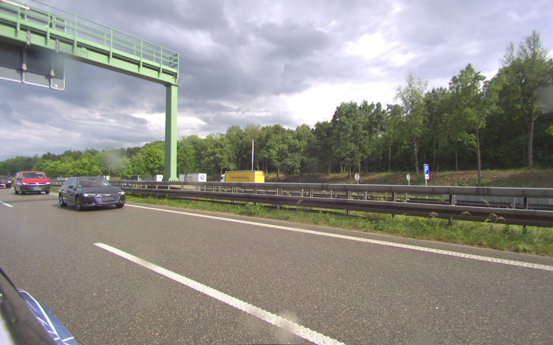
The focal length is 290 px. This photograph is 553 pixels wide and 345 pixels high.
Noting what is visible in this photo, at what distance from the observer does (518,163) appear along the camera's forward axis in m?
46.1

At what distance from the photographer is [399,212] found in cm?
723

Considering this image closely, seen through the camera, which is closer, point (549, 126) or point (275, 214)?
point (275, 214)

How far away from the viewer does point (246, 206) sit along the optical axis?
34.1 feet

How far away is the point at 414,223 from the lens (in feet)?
23.2

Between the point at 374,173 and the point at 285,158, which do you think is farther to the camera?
the point at 374,173

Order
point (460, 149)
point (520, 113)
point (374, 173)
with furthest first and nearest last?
point (374, 173), point (460, 149), point (520, 113)

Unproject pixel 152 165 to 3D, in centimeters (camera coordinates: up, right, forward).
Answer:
(166, -3158, 7590)

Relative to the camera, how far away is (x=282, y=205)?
410 inches

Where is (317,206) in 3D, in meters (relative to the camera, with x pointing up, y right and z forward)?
(-1.04, 1.38, 8.79)

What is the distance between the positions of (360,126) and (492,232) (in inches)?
1999

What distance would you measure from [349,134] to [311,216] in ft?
155

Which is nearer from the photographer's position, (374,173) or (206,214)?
(206,214)

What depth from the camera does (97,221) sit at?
9.25 metres

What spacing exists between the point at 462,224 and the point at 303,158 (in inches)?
2120

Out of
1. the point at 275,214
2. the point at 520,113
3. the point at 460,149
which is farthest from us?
the point at 460,149

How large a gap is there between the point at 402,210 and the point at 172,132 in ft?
45.1

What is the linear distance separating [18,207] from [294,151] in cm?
5102

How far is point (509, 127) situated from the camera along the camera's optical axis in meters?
47.5

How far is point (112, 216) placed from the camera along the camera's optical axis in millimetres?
10711

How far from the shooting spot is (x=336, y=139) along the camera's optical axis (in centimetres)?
5616

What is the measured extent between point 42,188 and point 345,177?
52.7 m

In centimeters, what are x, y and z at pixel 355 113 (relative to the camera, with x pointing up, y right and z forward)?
(1078, 1592, 5505)
